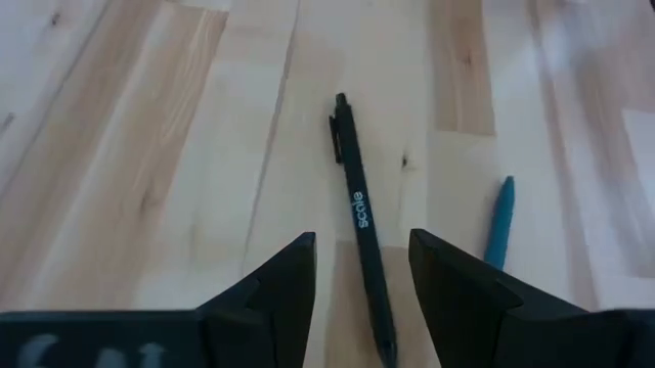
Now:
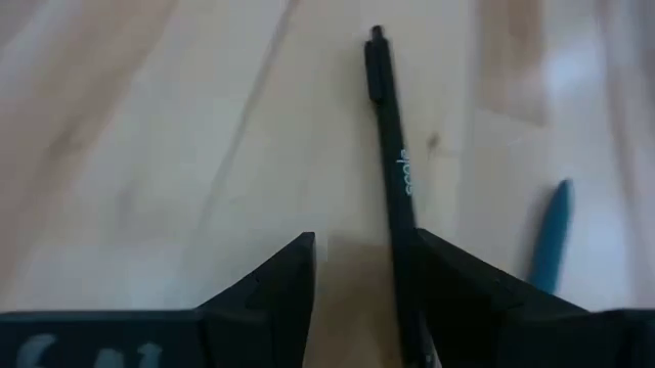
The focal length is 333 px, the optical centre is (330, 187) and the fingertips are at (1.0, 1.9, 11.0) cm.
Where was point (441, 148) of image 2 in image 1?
[410, 165]
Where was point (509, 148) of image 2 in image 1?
[464, 158]
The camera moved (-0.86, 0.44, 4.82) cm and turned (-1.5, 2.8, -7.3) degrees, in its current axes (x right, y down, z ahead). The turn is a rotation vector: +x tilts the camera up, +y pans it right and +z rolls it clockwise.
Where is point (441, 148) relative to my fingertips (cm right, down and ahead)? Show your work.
Same point in image 1: (410, 165)
Lens distortion: small
Corrected for the turn = (410, 165) rotated by (1.5, -2.8, 7.3) degrees = (396, 166)
Parallax in x = 396 − 441 = -45 px
Pixels from centre = 396 − 330 = 66 px
Depth = (focal length × move right − pixels from centre × move ahead) / parallax = (333 × (-0.86) − 66 × 4.82) / (-45) = (-286.38 − 318.12) / (-45) = -604.5 / (-45) = 13.4 cm
Right of the camera = (x − centre x) × depth / focal length = (441 − 330) × 13.4 / 333 = 4.5 cm
Down from the camera = (y − centre y) × depth / focal length = (148 − 187) × 13.4 / 333 = -1.6 cm
Offset = (right, down, depth) − fingertips = (4.5, -1.6, 13.4) − (1.0, 1.9, 11.0) = (3.5, -3.5, 2.4) cm
If I closed now, would that point be between the fingertips? no
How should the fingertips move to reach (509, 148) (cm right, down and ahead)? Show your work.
Same point in image 1: (464, 158)
Lens distortion: small
Corrected for the turn = (464, 158) rotated by (1.5, -2.8, 7.3) degrees = (449, 166)
Parallax in x = 449 − 509 = -60 px
Pixels from centre = 449 − 330 = 119 px
Depth = (focal length × move right − pixels from centre × move ahead) / parallax = (333 × (-0.86) − 119 × 4.82) / (-60) = (-286.38 − 573.58) / (-60) = -859.96 / (-60) = 14.3 cm
Right of the camera = (x − centre x) × depth / focal length = (509 − 330) × 14.3 / 333 = 7.7 cm
Down from the camera = (y − centre y) × depth / focal length = (148 − 187) × 14.3 / 333 = -1.7 cm
Offset = (right, down, depth) − fingertips = (7.7, -1.7, 14.3) − (1.0, 1.9, 11.0) = (6.7, -3.6, 3.3) cm
If I closed now, would that point be between the fingertips? no
